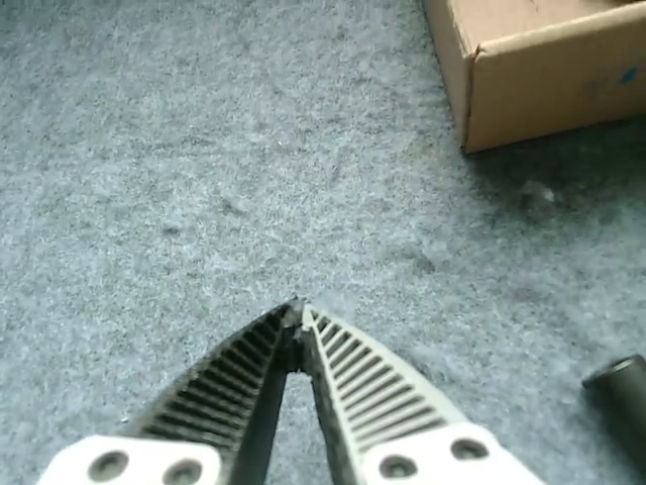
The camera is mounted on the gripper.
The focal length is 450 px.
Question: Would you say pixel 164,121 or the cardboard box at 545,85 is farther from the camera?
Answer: pixel 164,121

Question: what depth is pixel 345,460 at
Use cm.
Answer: 8.0

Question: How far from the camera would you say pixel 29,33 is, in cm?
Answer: 27.8

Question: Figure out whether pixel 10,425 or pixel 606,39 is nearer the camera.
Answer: pixel 606,39

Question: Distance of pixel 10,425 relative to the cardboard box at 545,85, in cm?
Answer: 23.7

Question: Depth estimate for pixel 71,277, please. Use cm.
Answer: 20.6

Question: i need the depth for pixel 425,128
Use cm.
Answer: 18.0

